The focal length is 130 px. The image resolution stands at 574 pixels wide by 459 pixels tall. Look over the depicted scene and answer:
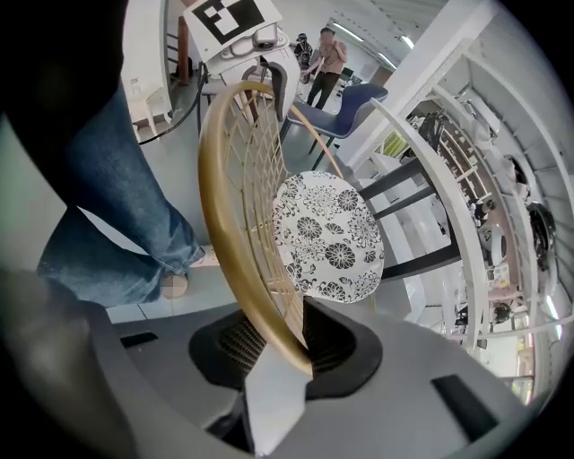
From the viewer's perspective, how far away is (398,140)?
1389mm

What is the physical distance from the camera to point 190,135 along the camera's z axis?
0.855 m

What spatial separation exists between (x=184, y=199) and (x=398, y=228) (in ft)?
6.273

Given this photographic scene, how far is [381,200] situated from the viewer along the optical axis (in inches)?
52.25

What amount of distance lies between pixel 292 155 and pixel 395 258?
1.272m

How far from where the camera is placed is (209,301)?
58.5 centimetres

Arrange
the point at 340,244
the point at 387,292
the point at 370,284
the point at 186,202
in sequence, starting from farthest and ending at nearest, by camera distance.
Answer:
the point at 387,292
the point at 186,202
the point at 340,244
the point at 370,284

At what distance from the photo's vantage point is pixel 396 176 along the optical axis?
39.3 cm

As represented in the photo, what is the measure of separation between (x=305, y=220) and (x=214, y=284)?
0.595 meters

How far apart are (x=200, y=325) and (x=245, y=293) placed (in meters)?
0.764

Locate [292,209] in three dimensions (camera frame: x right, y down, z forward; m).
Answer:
(0.011, -0.048, 0.318)

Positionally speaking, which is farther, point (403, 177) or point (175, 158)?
point (175, 158)

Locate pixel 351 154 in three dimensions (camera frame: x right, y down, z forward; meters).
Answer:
(0.640, -0.765, 1.207)

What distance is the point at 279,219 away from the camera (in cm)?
27.7

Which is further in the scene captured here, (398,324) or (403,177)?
(398,324)

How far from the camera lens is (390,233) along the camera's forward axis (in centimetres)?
111.0

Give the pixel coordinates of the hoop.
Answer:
(216, 207)

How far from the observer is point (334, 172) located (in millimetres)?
1127
